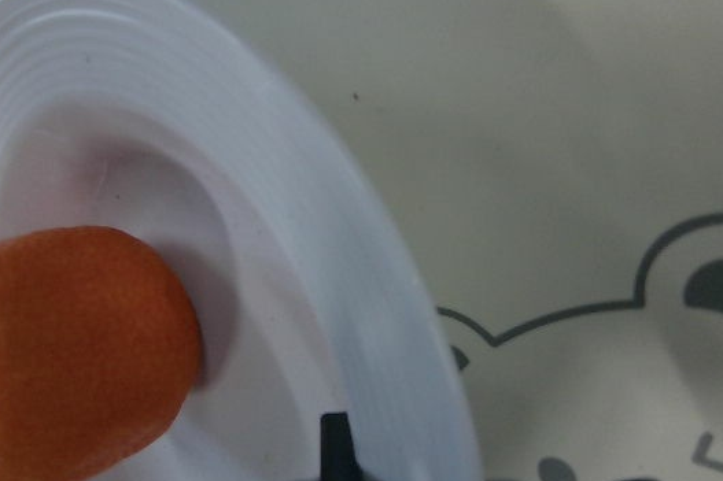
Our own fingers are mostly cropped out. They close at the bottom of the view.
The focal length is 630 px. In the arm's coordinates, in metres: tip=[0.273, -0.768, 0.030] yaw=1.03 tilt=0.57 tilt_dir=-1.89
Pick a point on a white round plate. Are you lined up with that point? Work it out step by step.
White round plate: pixel (102, 104)
Spot straight below the gripper: (404, 419)
Offset right in the picture: about -0.061 m
Offset up in the picture: about 0.088 m
Picture right, in the arm's axes = (cos(yaw), sin(yaw)) = (cos(1.03), sin(1.03)) = (0.515, 0.857)
Picture up, in the arm's axes = (-sin(yaw), cos(yaw)) = (-0.857, 0.515)
Move = offset right * picture right + offset up * picture up = -0.061 * (0.515, 0.857) + 0.088 * (-0.857, 0.515) = (-0.107, -0.007) m
Target = tip + move = (0.273, -0.768) + (-0.107, -0.007) = (0.166, -0.775) m
Distance to move = sqrt((-0.107)^2 + (-0.007)^2) = 0.107 m
Lined up (within 0.02 m)? 0.107 >= 0.02, so no
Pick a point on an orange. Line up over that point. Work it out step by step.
Orange: pixel (52, 341)
Spot straight below the gripper: (404, 419)
Offset right in the picture: about -0.057 m
Offset up in the picture: about 0.035 m
Picture right, in the arm's axes = (cos(yaw), sin(yaw)) = (cos(1.03), sin(1.03)) = (0.515, 0.857)
Picture up, in the arm's axes = (-sin(yaw), cos(yaw)) = (-0.857, 0.515)
Move = offset right * picture right + offset up * picture up = -0.057 * (0.515, 0.857) + 0.035 * (-0.857, 0.515) = (-0.059, -0.031) m
Target = tip + move = (0.273, -0.768) + (-0.059, -0.031) = (0.214, -0.799) m
Distance to move = sqrt((-0.059)^2 + (-0.031)^2) = 0.067 m
Lined up before the move (within 0.02 m)? 0.067 >= 0.02, so no
